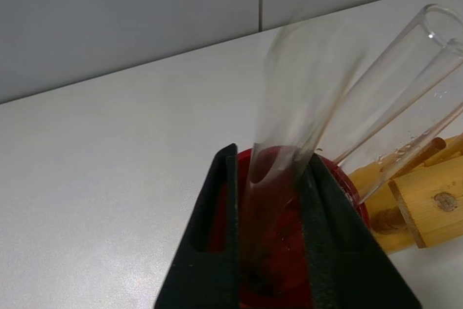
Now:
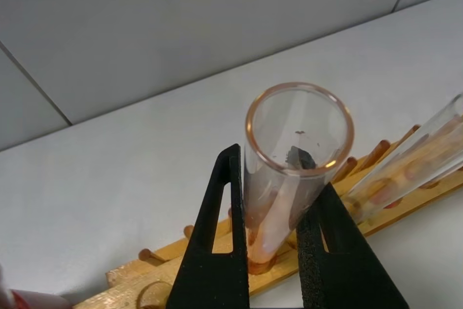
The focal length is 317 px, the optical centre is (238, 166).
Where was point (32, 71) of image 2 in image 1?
out of view
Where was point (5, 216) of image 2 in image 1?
[206, 112]
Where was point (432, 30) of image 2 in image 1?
out of view
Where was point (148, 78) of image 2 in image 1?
out of view
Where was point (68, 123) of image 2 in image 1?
[260, 28]
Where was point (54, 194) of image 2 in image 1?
[253, 96]
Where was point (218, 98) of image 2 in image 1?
[421, 14]
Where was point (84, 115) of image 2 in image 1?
[279, 19]
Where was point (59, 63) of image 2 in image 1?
out of view
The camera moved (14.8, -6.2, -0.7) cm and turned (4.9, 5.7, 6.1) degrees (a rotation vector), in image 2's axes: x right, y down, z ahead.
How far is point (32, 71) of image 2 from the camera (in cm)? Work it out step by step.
Same point in image 1: out of view, so can't triangulate
Estimated depth: about 25.2 cm
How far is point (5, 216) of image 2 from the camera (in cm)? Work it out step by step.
Same point in image 1: (206, 112)
Lens distortion: small
Without the rotation = (206, 112) rotated by (-4.9, -5.7, -6.1) degrees = (170, 144)
Parallax in x = 170 - 5 = 165 px
Pixels from centre = 170 - 238 = -68 px
Depth = (focal length * move right - pixels from centre * move ahead) / parallax = (317 * 14.8 - (-68) * (-0.7)) / 165 = (4691.6 - 47.6) / 165 = 4644 / 165 = 28.1 cm
